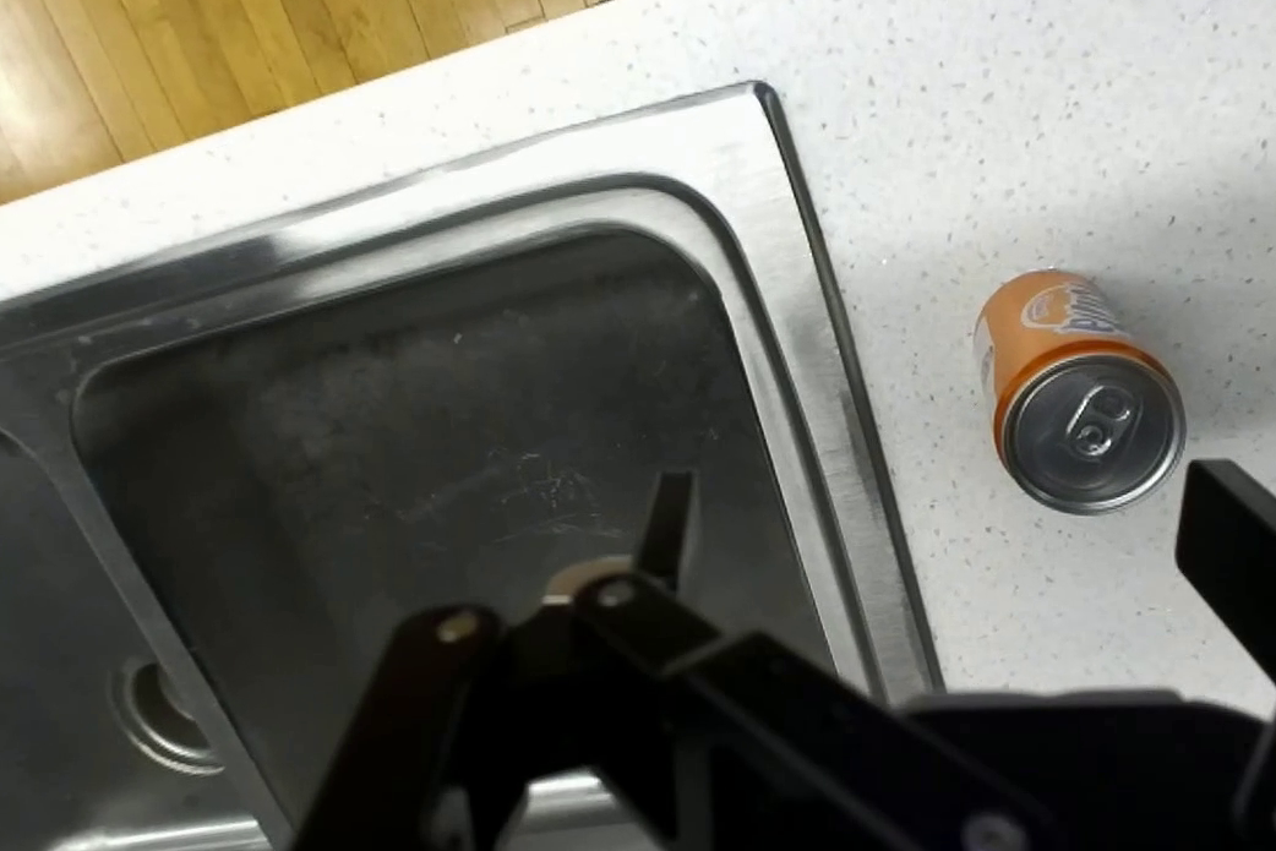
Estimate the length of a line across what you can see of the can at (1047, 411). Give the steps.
Physical span ~ 5.3 cm
Endpoints: (998, 453), (1133, 340)
Span in the image = sqrt((1133 - 998)**2 + (453 - 340)**2) = 176 px
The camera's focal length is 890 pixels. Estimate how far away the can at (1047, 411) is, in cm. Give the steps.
Distance = focal length * physical span / span in the image = 890 * 5.3 / 176 = 26.8 cm
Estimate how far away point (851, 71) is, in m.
0.343
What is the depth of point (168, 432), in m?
0.520
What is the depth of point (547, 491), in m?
0.586
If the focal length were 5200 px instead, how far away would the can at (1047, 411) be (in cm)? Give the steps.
Distance = focal length * physical span / span in the image = 5200 * 5.3 / 176 = 156.6 cm
